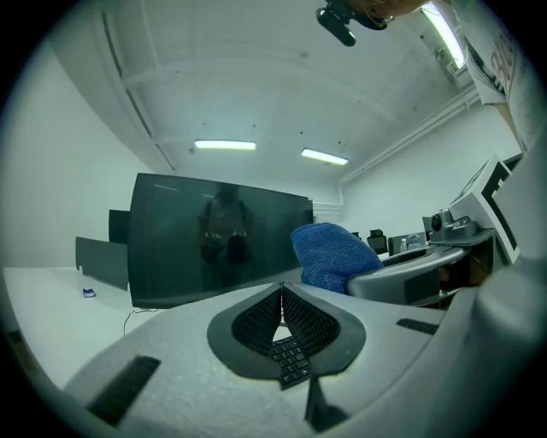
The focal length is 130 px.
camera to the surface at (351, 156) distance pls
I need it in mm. It's about 3231 mm away.
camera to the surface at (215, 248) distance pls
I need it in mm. It's about 329 mm away.
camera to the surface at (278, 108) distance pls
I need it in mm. It's about 2018 mm away.
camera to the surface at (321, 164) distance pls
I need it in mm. It's about 3633 mm away.
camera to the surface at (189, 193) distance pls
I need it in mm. It's about 311 mm away.
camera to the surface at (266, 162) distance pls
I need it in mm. It's about 3549 mm away.
